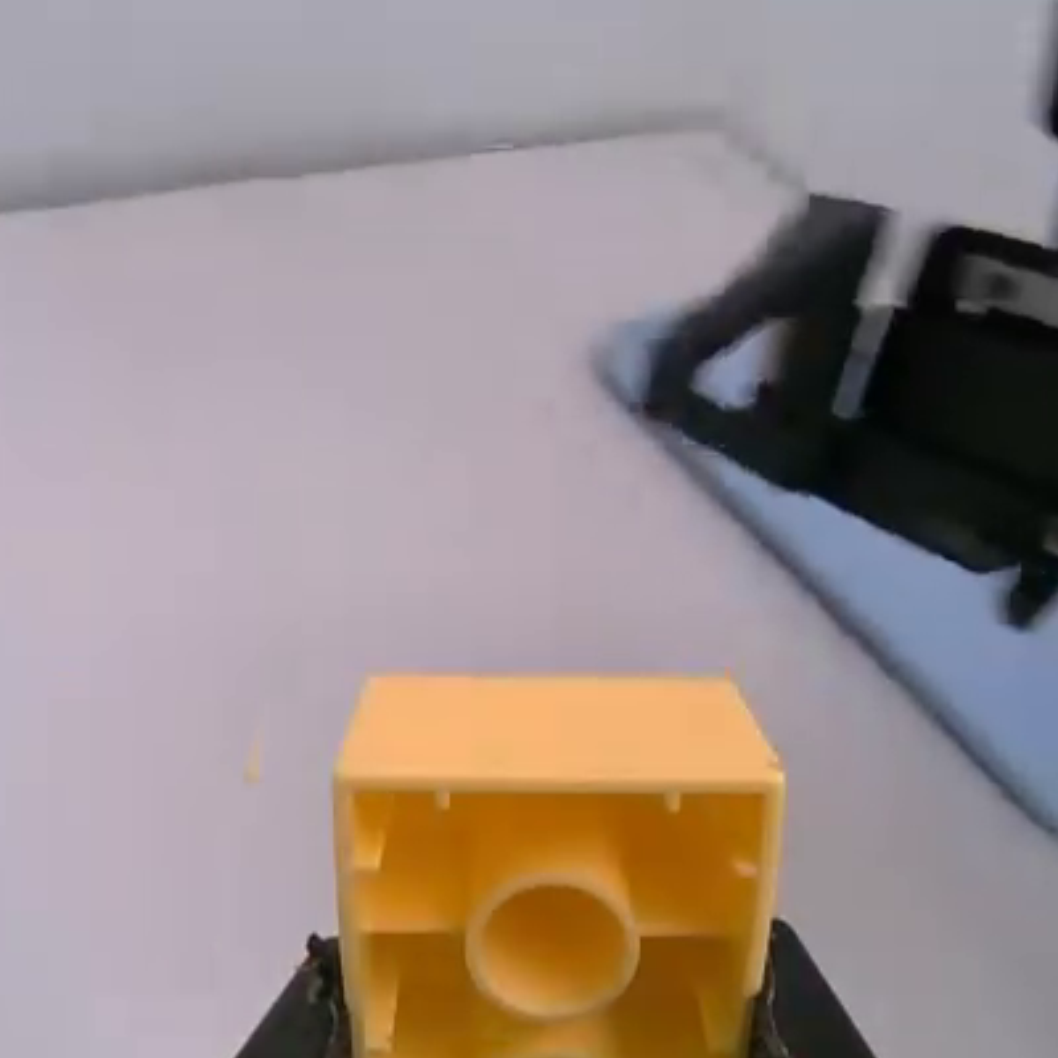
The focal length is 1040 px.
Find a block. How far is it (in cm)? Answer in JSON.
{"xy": [551, 958], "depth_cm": 8.2}
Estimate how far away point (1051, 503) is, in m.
0.218
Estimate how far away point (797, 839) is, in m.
0.443
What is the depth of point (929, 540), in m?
0.232
